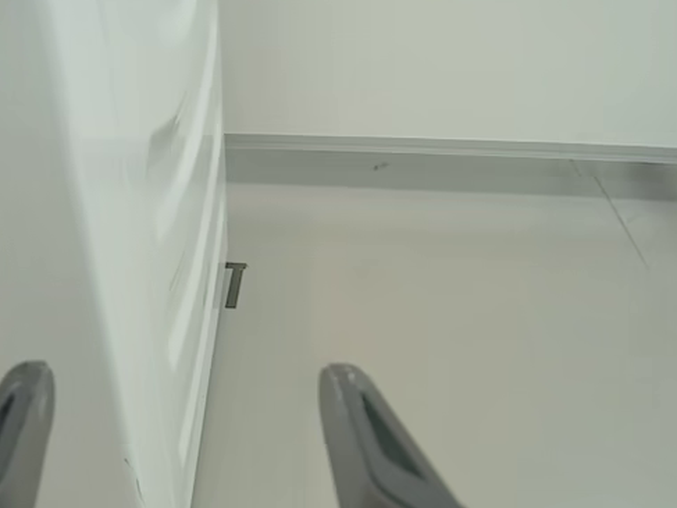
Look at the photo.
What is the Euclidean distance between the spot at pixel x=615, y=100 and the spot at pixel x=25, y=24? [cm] 75.3 cm.
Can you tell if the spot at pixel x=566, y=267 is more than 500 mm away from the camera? Yes.
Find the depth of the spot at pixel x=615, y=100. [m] 0.826 m.
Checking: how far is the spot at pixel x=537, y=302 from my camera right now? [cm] 73.7 cm.
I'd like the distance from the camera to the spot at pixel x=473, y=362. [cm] 65.4 cm.
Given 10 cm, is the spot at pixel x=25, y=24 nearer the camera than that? No.
